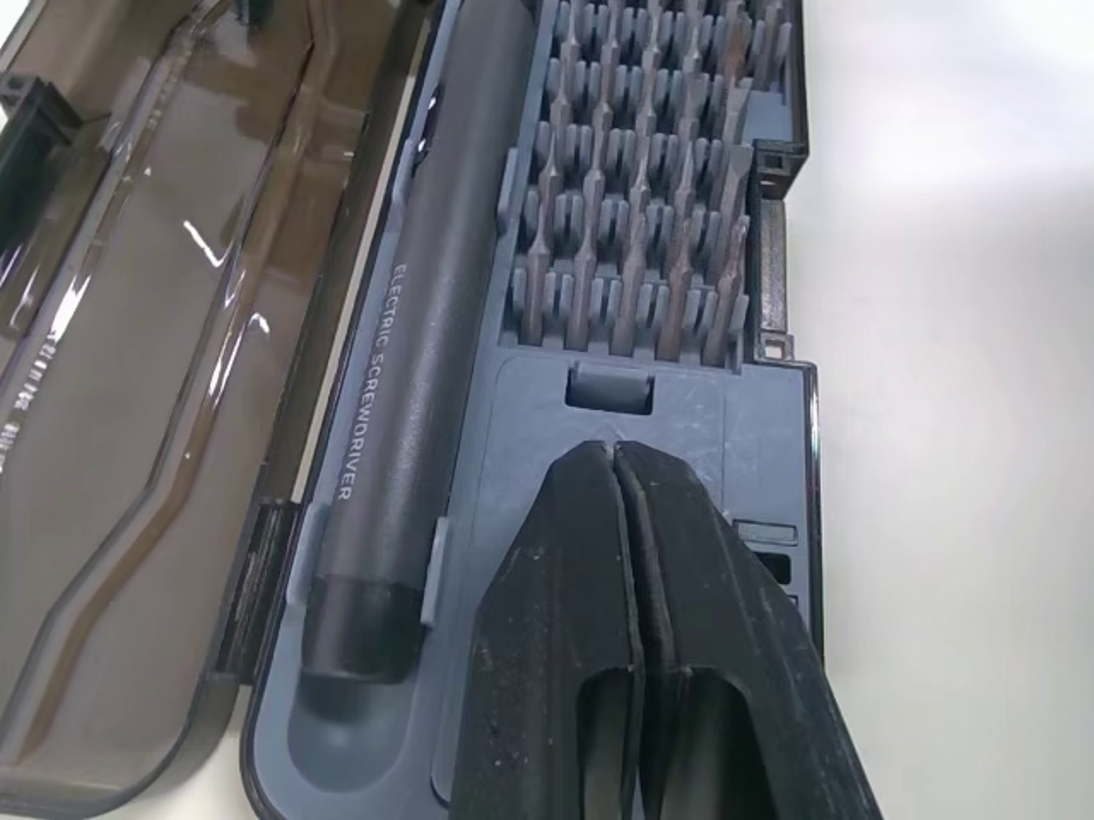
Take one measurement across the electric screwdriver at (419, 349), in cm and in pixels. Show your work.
Real span ≈ 1.5 cm
Edge pixels: (377, 341), (472, 359)
Apparent span = √((472 − 377)² + (359 − 341)²) = 97 px
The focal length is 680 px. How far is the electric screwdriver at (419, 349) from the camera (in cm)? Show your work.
Distance from the camera = focal length × real span / apparent span = 680 × 1.5 / 97 = 10.5 cm
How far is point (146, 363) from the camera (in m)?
0.121
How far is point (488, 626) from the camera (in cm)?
6.5
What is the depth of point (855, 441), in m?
0.123
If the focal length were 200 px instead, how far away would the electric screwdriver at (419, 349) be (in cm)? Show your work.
Distance from the camera = focal length × real span / apparent span = 200 × 1.5 / 97 = 3.1 cm
